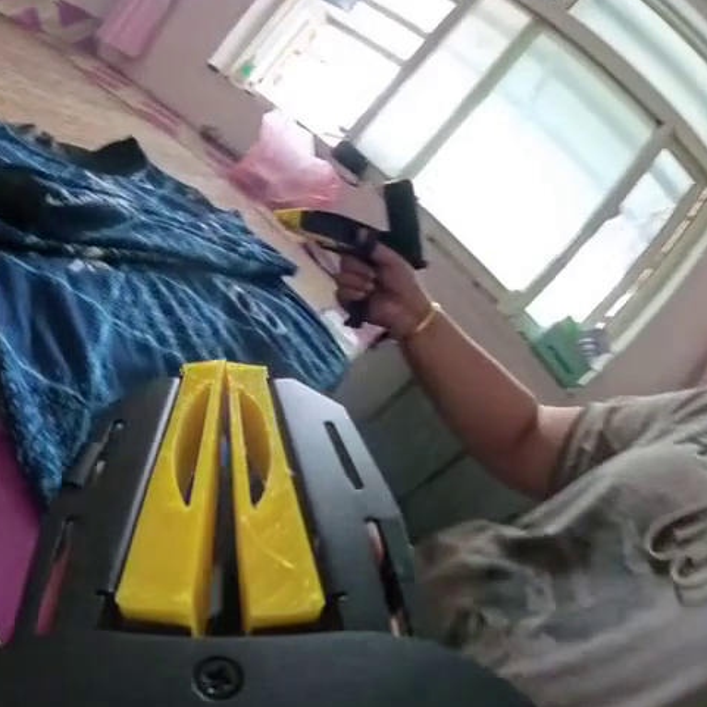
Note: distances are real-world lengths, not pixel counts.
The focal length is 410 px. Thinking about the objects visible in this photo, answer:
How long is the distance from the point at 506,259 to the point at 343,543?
1.84 metres

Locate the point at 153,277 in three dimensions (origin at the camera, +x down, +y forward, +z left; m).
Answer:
(-0.073, 0.346, 0.181)

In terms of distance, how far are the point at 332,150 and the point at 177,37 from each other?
0.99m

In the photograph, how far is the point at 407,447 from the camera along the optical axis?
1.60 metres

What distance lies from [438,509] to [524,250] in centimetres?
110.2

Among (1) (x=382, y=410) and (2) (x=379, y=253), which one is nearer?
(2) (x=379, y=253)

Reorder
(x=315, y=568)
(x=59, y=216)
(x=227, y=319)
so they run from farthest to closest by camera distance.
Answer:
(x=227, y=319)
(x=59, y=216)
(x=315, y=568)

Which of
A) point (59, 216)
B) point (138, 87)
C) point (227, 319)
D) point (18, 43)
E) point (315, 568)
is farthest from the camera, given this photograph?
point (138, 87)

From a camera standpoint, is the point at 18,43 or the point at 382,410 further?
the point at 382,410

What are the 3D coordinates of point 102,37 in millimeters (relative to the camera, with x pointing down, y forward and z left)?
(-1558, 1388, 1078)

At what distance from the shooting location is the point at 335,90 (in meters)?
1.69

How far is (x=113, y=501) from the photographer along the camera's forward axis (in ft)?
0.22

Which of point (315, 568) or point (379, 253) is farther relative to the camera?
point (379, 253)

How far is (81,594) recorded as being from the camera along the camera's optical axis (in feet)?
0.17

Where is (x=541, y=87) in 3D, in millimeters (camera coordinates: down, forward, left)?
(-1118, 1551, -890)

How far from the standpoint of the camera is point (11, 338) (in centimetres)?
17.3

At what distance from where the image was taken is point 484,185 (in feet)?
5.54

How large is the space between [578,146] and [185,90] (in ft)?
5.76

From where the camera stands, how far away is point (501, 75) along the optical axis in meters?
1.56

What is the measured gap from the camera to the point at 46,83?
64.7 cm

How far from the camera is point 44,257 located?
0.783ft

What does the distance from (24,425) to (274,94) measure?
1988 millimetres

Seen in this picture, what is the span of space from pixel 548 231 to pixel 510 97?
0.59 m
